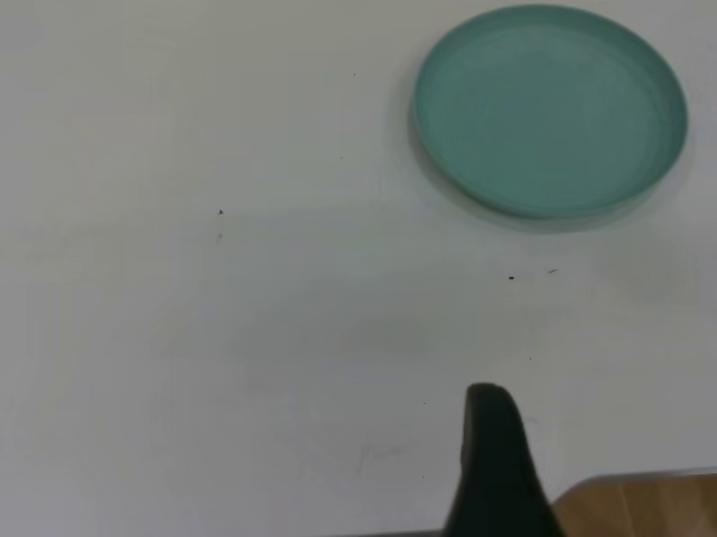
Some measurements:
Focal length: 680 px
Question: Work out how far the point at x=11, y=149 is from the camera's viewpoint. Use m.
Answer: around 0.525 m

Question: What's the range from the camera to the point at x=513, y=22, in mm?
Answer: around 554 mm

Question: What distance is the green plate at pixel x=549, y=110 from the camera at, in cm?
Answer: around 52.6 cm

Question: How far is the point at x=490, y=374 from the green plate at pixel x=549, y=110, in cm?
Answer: around 21.7 cm

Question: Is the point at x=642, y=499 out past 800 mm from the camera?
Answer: no

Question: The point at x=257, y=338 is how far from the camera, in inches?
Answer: around 17.9 in

